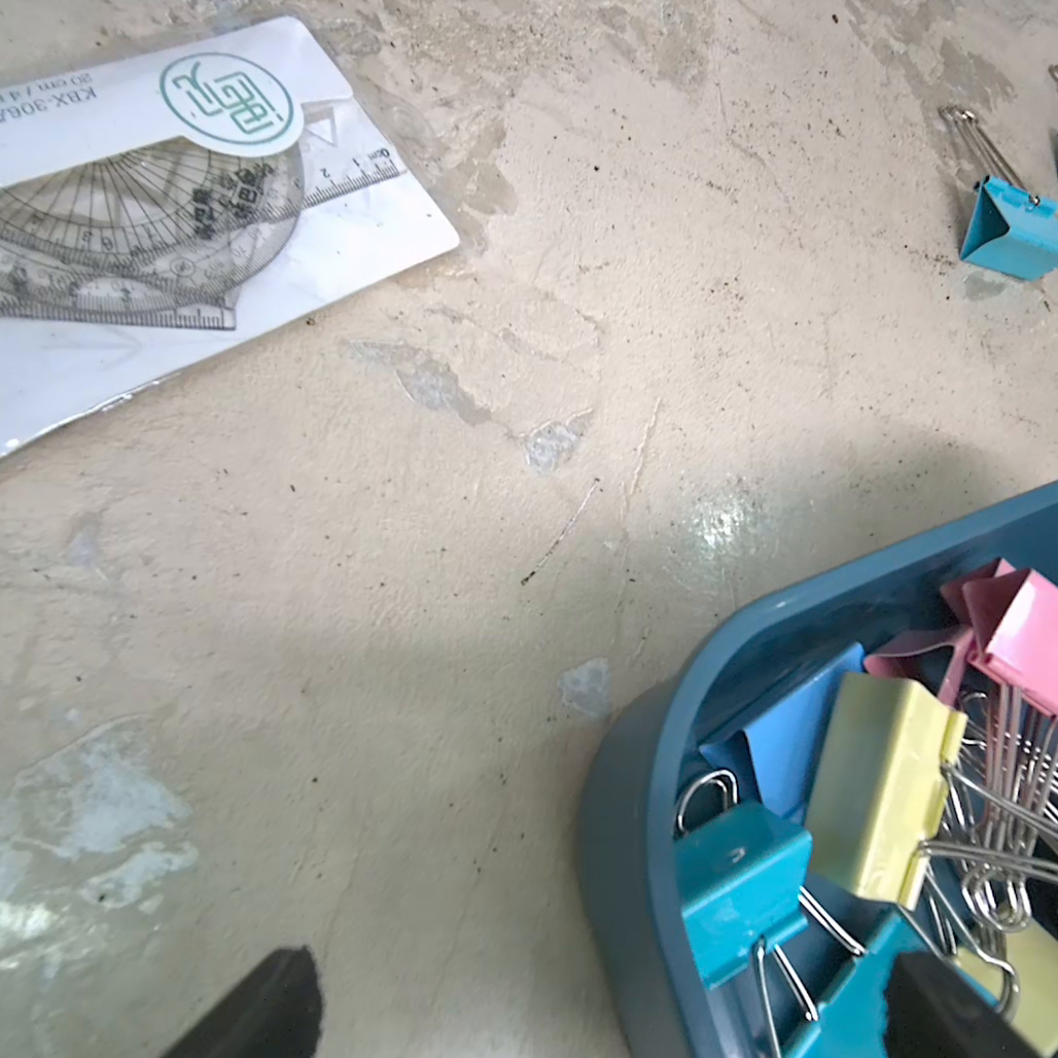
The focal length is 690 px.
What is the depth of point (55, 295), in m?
0.152
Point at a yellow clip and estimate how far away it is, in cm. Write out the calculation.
Location: (892, 728)
Endpoints: (817, 769), (943, 804)
Size in pixels = √((943 − 817)² + (804 − 769)²) = 131 px
Physical size ≈ 3.3 cm
Distance from the camera = focal length × physical size ÷ size in pixels = 690 × 3.3 ÷ 131 = 17.4 cm
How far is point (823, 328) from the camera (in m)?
0.258
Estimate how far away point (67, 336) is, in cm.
15.2
